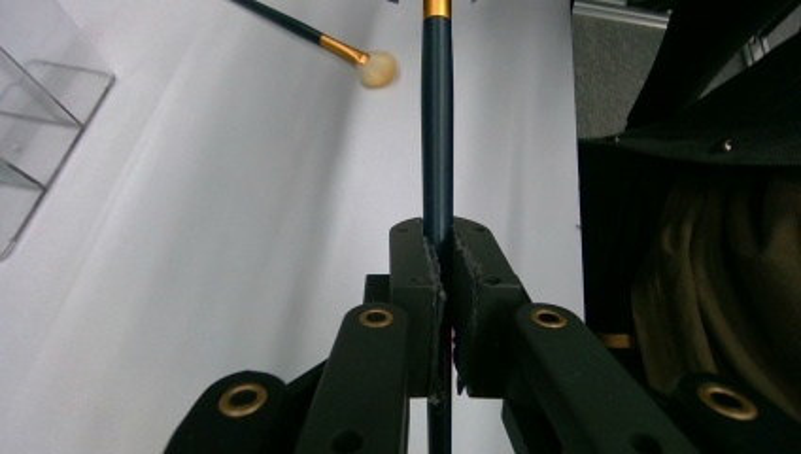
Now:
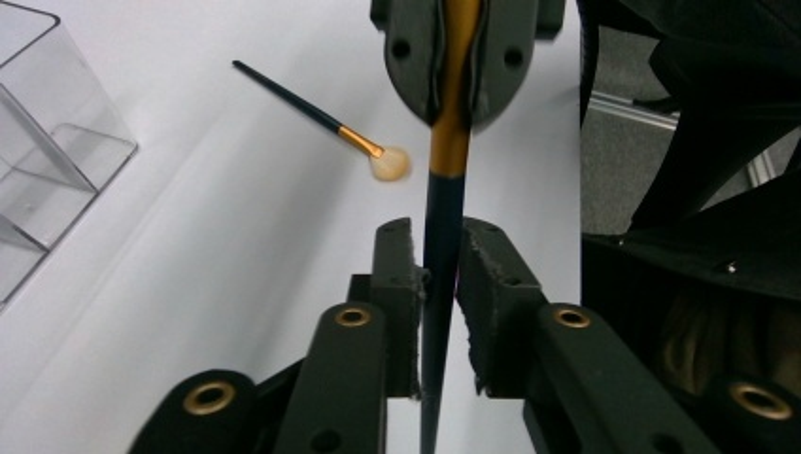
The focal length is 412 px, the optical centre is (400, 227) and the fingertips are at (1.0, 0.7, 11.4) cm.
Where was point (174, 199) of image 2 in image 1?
[162, 126]
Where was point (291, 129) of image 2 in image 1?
[270, 44]
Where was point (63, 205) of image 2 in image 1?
[50, 142]
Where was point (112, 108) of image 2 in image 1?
[81, 38]
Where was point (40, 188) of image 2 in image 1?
[24, 128]
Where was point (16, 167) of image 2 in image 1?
out of view
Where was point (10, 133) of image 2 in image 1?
out of view
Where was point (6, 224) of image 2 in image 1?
[2, 163]
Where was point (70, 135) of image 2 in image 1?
[42, 71]
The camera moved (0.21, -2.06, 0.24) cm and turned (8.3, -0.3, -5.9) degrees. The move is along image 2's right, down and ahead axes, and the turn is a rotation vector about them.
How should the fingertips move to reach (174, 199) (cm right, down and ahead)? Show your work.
In image 1: (162, 126)
Lens distortion: small
Without the rotation = (162, 126) rotated by (-8.3, 0.3, 5.9) degrees = (180, 165)
Parallax in y = 165 - 199 = -34 px
Pixels from centre = 165 - 227 = -62 px
Depth = (focal length * move down - pixels from centre * move ahead) / parallax = (412 * (-2.06) - (-62) * 0.24) / (-34) = (-848.72 - (-14.88)) / (-34) = -833.84 / (-34) = 24.5 cm
Right of the camera ~ -13.6 cm
Down from the camera ~ -1.7 cm
From the fingertips = (right, down, depth) - fingertips = (-13.6, -1.7, 24.5) - (1.0, 0.7, 11.4) = (-14.6, -2.4, 13.1) cm
Between the fingers? no
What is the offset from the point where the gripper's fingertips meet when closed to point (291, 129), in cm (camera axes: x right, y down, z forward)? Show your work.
In image 1: (270, 44)
Lens distortion: small
Without the rotation = (270, 44) rotated by (-8.3, 0.3, 5.9) degrees = (295, 100)
Parallax in y = 100 - 129 = -29 px
Pixels from centre = 100 - 227 = -127 px
Depth = (focal length * move down - pixels from centre * move ahead) / parallax = (412 * (-2.06) - (-127) * 0.24) / (-29) = (-848.72 - (-30.48)) / (-29) = -818.24 / (-29) = 28.2 cm
Right of the camera = (x - centre x) * depth / focal length = (291 - 400) * 28.2 / 412 = -7.5 cm
Down from the camera = (y - centre y) * depth / focal length = (129 - 227) * 28.2 / 412 = -6.7 cm
From the fingertips = (right, down, depth) - fingertips = (-7.5, -6.7, 28.2) - (1.0, 0.7, 11.4) = (-8.5, -7.4, 16.8) cm
Between the fingers? no
